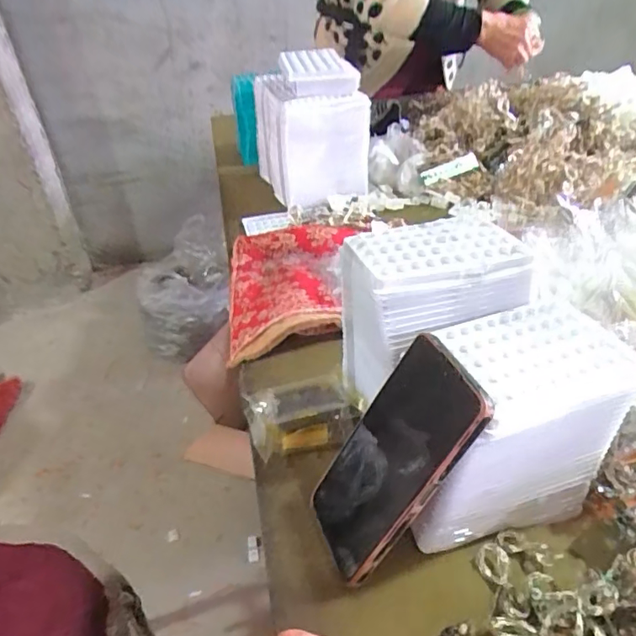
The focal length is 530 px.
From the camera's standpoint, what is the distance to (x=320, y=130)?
727 millimetres

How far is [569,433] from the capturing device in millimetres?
339

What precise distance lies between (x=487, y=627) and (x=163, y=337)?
4.528 ft

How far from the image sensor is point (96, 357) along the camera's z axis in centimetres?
163.3

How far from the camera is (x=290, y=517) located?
0.409 meters

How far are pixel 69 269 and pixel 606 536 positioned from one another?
187.3cm

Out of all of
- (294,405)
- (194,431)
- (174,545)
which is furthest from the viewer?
(194,431)

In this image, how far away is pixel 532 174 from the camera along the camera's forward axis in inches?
30.62

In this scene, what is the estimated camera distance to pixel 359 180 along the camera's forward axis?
78.6cm

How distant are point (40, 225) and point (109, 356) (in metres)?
0.489

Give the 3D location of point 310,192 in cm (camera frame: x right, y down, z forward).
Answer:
(-1.1, -19.5, 82.3)

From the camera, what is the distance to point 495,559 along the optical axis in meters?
0.368

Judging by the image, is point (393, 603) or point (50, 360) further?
point (50, 360)

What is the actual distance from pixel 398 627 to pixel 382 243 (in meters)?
0.262

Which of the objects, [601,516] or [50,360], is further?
[50,360]

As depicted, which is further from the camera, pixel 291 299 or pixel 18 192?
pixel 18 192

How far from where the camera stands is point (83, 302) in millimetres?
1877

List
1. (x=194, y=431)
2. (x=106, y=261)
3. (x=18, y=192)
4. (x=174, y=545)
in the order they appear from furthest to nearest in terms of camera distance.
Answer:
(x=106, y=261) > (x=18, y=192) > (x=194, y=431) > (x=174, y=545)

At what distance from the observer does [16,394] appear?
146.0cm

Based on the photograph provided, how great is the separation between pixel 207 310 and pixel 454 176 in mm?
899

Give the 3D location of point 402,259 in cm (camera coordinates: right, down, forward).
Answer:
(6.1, -4.2, 38.4)

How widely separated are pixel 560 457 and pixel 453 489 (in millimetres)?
77

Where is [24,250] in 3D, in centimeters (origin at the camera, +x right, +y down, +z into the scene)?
(-95.1, -22.0, 172.6)
